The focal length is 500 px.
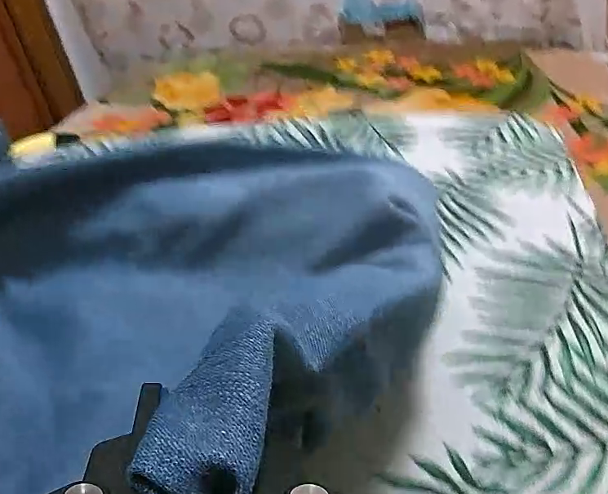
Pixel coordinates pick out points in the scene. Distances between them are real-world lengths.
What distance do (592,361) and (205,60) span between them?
1.405 meters

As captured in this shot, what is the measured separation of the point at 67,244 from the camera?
25.8 cm

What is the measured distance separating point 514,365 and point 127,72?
225.1 cm

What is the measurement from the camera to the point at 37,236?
259 millimetres

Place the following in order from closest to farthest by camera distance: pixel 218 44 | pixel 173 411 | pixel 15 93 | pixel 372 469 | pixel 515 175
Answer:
pixel 173 411
pixel 372 469
pixel 515 175
pixel 15 93
pixel 218 44

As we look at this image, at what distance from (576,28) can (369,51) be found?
1.062 m

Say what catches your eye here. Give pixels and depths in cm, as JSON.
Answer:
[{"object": "bed", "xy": [508, 288], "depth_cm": 25.7}, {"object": "jeans", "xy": [166, 280], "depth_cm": 24.5}]

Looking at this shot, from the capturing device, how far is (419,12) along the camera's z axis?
68.98 inches

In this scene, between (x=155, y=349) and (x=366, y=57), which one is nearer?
(x=155, y=349)

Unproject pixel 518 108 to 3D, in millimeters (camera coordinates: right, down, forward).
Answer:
(450, -281, 935)

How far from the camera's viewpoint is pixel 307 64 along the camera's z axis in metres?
1.283

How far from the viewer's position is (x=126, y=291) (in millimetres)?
243

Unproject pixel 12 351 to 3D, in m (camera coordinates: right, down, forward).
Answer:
(-0.153, 0.055, 0.228)

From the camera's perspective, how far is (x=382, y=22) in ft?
5.572

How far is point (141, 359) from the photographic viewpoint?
0.212m

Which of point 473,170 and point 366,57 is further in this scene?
point 366,57

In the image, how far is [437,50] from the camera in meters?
1.282

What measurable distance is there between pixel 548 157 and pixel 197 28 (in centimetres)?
191.3
